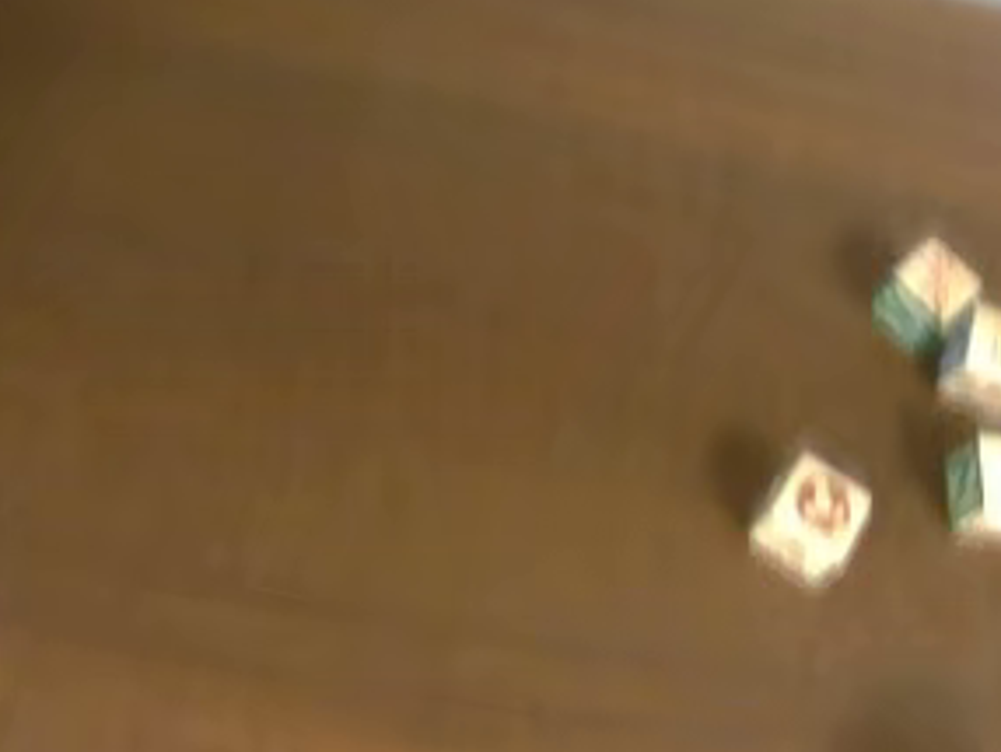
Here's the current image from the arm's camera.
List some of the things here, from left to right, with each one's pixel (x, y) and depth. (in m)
- small wooden cube: [810, 522]; 0.412 m
- small wooden cube: [932, 288]; 0.476 m

